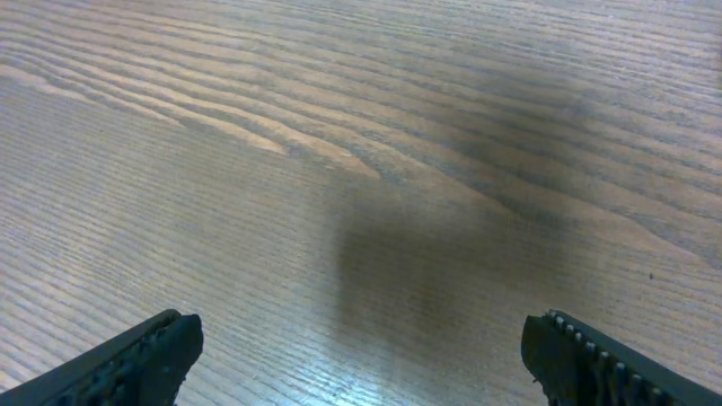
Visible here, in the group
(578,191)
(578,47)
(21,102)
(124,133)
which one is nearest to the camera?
(578,191)

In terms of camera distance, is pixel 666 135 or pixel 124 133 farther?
pixel 124 133

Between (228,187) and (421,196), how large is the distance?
114 mm

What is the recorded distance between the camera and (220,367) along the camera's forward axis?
187 mm

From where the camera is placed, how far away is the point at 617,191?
0.187 metres

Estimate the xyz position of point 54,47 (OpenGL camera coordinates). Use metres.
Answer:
(-0.238, 0.120, -0.280)

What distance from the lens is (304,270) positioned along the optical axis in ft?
0.648

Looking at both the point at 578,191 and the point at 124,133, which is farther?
the point at 124,133

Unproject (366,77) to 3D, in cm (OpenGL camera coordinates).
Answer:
(0.2, 8.0, -23.1)

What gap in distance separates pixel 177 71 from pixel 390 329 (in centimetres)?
22.4

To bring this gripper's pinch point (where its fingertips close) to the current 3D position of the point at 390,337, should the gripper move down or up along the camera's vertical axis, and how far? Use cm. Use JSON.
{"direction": "down", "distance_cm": 3.2}

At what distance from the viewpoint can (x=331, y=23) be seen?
9.81 inches

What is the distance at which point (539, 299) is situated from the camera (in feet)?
0.579

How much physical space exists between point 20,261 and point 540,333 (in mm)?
288

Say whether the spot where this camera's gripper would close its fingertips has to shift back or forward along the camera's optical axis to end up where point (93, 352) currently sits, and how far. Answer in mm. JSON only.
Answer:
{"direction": "back", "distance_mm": 25}

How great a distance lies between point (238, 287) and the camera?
19.9cm

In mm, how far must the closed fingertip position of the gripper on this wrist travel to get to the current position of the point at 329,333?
97

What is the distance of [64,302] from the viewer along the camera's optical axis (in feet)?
0.692

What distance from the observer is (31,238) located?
0.748 feet

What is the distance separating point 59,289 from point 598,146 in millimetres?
318

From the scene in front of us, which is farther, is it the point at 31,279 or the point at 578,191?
the point at 31,279

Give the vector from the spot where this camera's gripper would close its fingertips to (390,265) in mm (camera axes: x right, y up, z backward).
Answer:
(15, 2, -96)

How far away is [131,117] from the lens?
247 millimetres

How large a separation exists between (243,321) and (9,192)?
19.2 centimetres

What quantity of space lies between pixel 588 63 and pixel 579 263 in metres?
0.119

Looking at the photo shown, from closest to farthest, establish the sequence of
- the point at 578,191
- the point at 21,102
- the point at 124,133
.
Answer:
1. the point at 578,191
2. the point at 124,133
3. the point at 21,102

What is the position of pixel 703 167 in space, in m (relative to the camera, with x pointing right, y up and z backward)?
(0.173, 0.019, -0.185)
